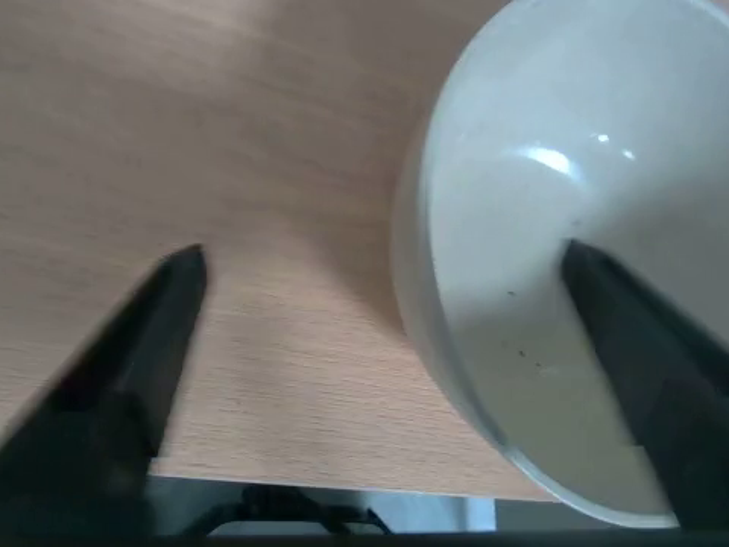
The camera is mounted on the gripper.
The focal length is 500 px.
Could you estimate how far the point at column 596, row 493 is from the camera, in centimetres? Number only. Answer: 11.3
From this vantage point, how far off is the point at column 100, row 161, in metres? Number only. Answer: 0.137
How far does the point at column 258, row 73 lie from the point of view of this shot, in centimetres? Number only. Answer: 15.8
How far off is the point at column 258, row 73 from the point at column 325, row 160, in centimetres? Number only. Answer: 3.4
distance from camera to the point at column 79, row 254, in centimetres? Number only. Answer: 13.1
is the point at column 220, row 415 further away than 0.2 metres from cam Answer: no
